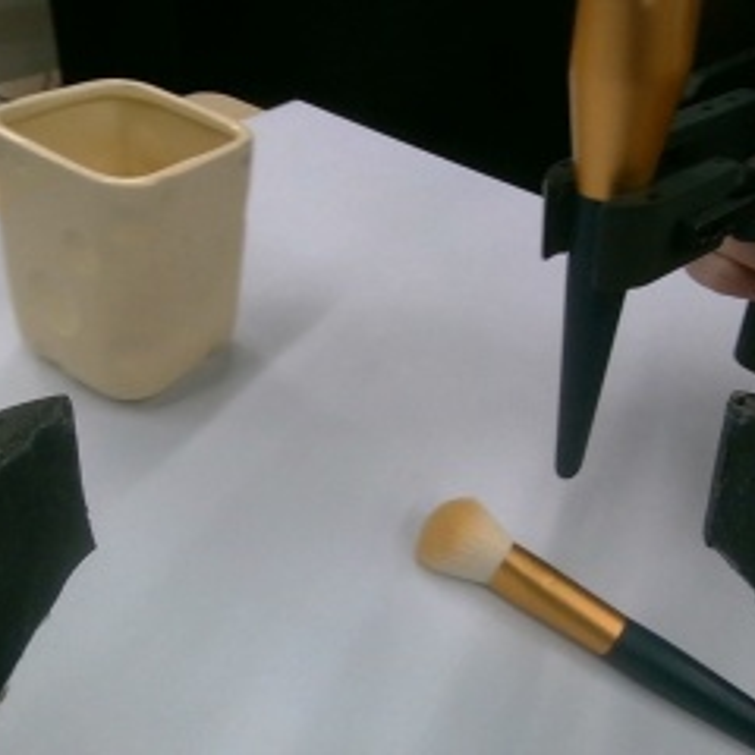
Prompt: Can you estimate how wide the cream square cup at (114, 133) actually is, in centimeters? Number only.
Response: 9.8

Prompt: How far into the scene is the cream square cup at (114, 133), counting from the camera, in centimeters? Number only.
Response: 30.8

